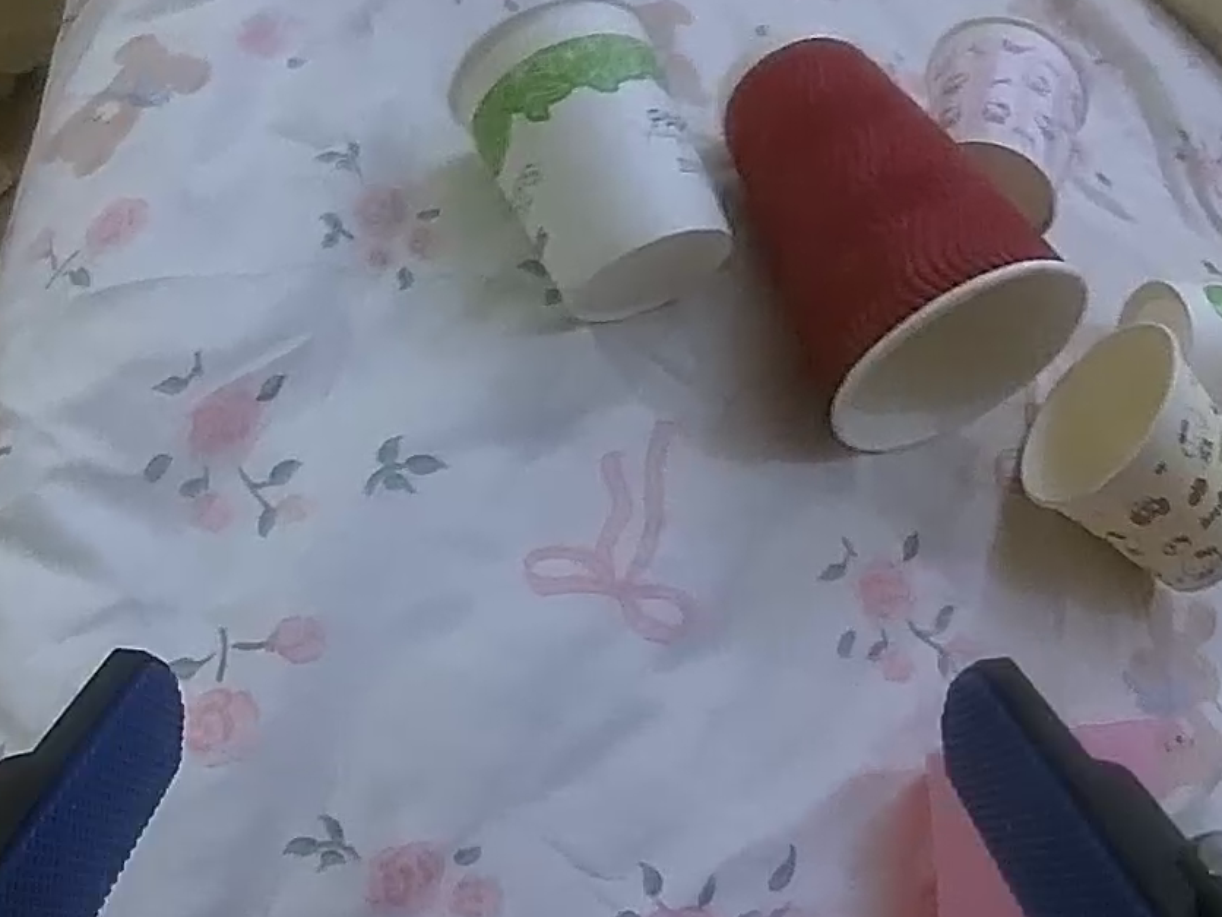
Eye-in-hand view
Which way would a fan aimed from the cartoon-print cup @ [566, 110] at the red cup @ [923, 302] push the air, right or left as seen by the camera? right
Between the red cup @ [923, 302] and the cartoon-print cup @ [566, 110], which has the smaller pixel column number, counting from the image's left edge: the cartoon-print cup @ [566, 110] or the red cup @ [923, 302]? the cartoon-print cup
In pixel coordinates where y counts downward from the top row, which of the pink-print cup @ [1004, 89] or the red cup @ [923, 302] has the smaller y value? the pink-print cup
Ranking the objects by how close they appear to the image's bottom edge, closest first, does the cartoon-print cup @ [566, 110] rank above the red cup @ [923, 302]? no
